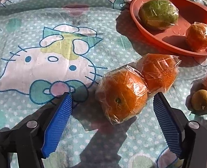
1. How far back is the wrapped orange at (122, 94) relative to the spot at (175, 145), as seen by the camera (centimeters)? Digits only.
3.1
2. How far is the spot at (180, 145) from me, looking through this camera (centimeters)? Digits only.
6.8
3. Which is more close to camera, the spot at (149, 118) or the spot at (173, 126)?
spot at (173, 126)
4. does the spot at (48, 76) sit closer to the lens than the spot at (112, 25) does
Yes.
5. The spot at (26, 32) closer than 10 centimeters to the lens?
No.
